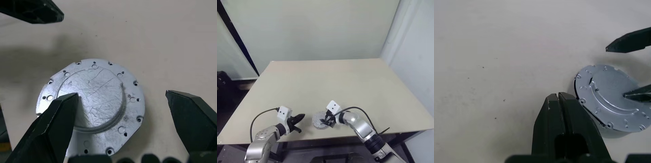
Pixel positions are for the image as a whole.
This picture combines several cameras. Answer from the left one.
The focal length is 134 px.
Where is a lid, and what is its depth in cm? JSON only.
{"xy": [93, 102], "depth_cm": 10.1}
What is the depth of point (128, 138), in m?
0.091
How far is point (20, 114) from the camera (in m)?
0.141
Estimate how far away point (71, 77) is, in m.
0.114
